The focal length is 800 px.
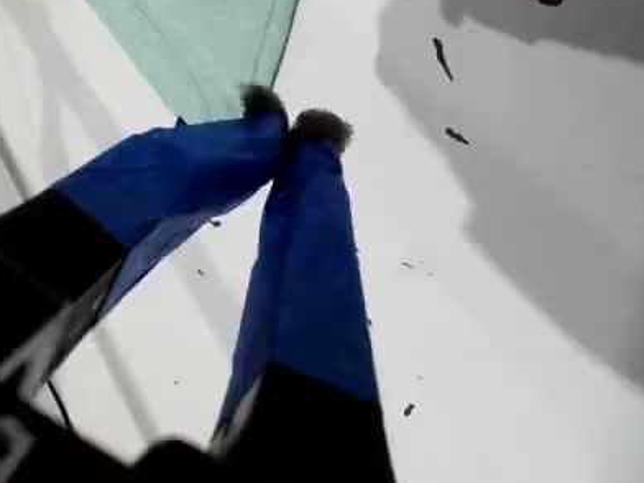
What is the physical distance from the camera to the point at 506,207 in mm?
160

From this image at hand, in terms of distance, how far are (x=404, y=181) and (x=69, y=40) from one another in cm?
19.7

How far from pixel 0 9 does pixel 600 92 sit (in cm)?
33.2

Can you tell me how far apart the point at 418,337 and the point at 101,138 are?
187 millimetres

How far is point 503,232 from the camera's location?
16.3cm

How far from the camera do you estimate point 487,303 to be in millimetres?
175

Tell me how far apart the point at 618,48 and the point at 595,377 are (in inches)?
2.48

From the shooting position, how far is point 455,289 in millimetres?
181

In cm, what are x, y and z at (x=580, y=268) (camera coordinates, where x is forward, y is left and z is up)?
(15.2, -4.7, -0.5)

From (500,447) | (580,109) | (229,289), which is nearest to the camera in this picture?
(580,109)

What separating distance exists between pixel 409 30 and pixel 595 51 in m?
0.04

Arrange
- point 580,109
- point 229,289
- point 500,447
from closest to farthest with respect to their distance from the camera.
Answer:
1. point 580,109
2. point 500,447
3. point 229,289

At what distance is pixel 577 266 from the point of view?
15.2cm

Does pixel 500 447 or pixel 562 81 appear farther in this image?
pixel 500 447

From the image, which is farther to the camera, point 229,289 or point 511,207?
point 229,289

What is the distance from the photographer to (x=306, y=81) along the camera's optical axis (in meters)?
0.20

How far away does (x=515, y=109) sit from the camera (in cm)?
15.0

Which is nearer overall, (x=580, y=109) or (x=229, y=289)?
(x=580, y=109)

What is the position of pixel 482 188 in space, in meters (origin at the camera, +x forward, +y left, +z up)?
(0.164, -0.032, 0.011)

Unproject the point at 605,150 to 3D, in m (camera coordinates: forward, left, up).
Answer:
(0.138, -0.047, 0.015)

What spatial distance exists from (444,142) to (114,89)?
0.571 ft

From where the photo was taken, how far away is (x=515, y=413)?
0.18m

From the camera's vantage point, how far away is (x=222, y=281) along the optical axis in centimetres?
27.6
